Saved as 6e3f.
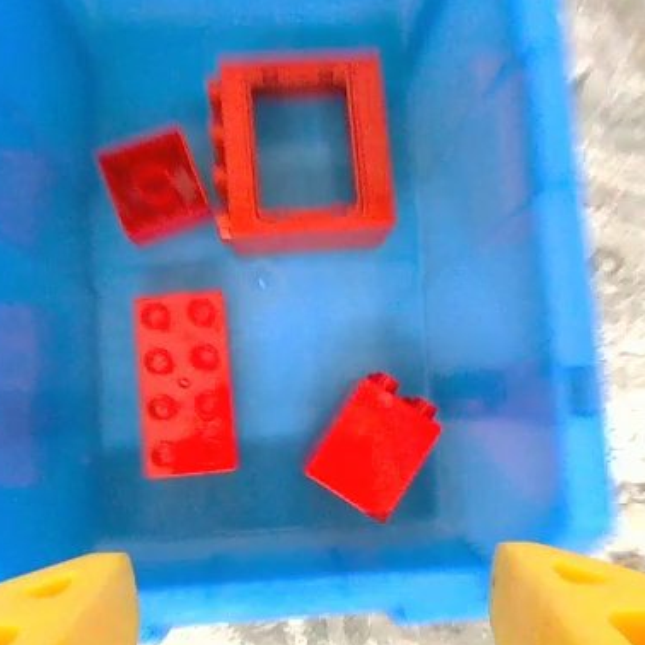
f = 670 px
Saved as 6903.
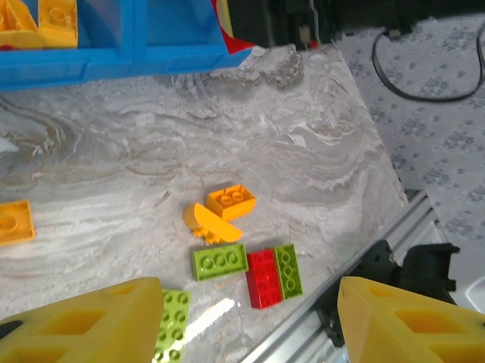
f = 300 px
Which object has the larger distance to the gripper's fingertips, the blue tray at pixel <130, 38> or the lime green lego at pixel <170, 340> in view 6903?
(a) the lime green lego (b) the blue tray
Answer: (b) the blue tray
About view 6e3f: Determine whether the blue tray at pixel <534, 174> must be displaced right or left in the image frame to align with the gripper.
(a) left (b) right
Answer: (a) left
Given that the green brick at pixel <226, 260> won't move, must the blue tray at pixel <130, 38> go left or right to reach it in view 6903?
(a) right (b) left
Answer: (a) right
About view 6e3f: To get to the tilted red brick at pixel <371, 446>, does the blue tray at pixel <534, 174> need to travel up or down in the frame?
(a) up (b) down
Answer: (b) down
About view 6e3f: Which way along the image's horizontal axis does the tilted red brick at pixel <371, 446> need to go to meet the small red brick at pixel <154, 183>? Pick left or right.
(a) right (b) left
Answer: (b) left
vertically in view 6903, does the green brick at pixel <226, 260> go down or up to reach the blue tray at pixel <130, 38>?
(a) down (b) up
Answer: (b) up
